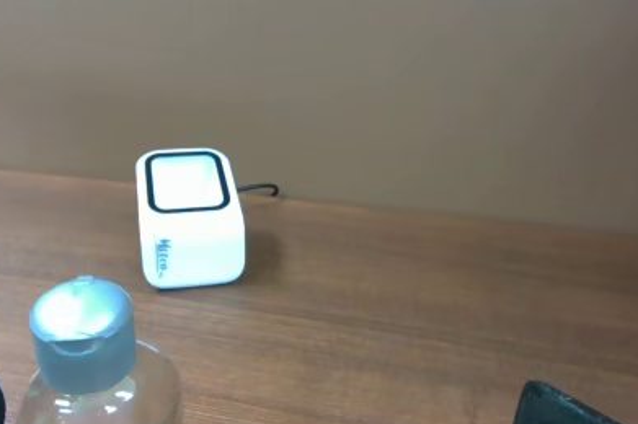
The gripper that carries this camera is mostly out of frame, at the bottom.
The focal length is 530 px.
### Hey, is the white barcode scanner within 20 in of your fingertips right now? Return a boolean.
true

### Is the target, the bottle, left or right of where the fingers are?
left

### Give the up/down error between the gripper's forward axis and the bottle, measured in the wrist camera view.
2.3 in down

### How far ahead of the fingertips, along the approach axis, is the bottle?
roughly 2.1 in

